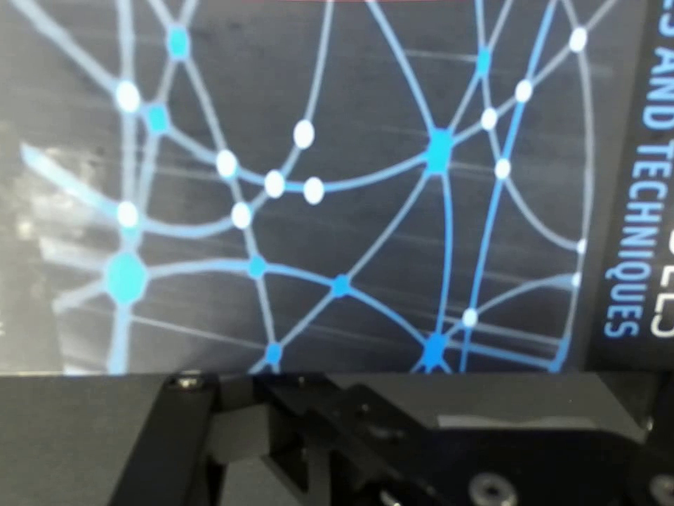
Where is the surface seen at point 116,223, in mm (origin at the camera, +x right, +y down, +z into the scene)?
(-44, -6, 97)

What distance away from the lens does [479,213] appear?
9.5 centimetres

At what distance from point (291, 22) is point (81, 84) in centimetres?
4.0

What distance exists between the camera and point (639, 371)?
10.6 centimetres

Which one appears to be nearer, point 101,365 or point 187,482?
point 187,482

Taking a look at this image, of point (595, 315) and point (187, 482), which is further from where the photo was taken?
point (595, 315)

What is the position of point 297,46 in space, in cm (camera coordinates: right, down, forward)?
(-0.7, -3.7, 8.6)

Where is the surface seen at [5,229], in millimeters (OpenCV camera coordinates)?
(-65, -5, 98)

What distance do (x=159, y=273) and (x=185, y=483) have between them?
0.135 feet

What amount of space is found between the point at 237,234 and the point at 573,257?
0.069m

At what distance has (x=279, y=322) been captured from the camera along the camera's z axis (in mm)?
103

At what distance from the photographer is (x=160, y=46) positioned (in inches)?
3.43

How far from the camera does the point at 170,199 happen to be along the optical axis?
96mm

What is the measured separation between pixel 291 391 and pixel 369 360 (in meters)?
0.018

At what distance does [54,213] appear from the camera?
97 mm

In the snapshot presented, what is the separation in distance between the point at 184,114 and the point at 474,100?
0.054 metres

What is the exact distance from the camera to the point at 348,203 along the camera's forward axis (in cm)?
9.5

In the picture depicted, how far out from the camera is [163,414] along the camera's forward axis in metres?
0.097

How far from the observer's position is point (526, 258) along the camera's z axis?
0.097m
